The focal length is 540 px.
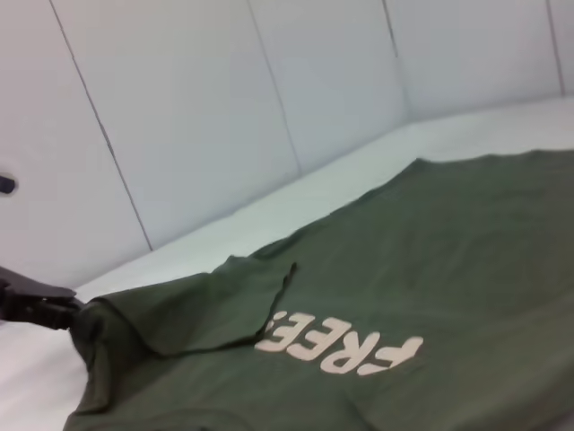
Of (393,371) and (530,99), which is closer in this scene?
(393,371)

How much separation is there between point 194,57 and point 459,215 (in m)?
0.630

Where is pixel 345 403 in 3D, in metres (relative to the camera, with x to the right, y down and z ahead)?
(0.036, 0.124, 0.364)

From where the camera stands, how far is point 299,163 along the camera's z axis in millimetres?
1211

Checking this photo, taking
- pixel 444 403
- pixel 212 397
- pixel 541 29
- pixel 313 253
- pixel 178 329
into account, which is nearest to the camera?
pixel 444 403

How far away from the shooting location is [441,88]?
1.314 meters

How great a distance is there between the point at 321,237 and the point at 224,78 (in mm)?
499

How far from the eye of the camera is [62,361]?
0.610m

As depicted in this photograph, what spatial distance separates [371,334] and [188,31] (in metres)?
0.784

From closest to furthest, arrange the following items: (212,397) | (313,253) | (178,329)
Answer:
(212,397), (178,329), (313,253)

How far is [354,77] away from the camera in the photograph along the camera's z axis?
4.289 feet

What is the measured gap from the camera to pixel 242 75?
111.0 centimetres

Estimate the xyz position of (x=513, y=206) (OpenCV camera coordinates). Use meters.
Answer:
(0.247, -0.011, 0.612)

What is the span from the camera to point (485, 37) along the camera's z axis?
1181 millimetres

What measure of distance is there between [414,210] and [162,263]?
41.3 centimetres

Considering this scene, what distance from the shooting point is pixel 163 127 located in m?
1.001

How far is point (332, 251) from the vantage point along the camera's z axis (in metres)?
0.660

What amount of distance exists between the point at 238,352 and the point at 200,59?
71.9 centimetres

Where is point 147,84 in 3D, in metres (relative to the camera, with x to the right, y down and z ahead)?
(-0.259, -0.237, 0.980)

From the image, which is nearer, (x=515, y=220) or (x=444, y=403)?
(x=444, y=403)

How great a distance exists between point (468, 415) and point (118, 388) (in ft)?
0.999

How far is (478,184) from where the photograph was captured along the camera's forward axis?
2.377 ft

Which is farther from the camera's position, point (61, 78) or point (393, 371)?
point (61, 78)
